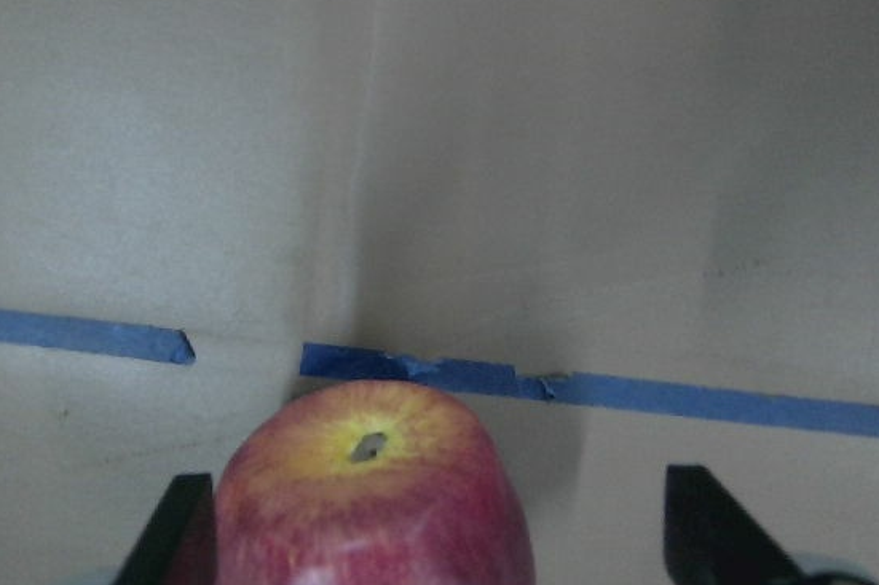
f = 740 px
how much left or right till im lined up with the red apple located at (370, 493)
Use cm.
About 1.4 centimeters left.
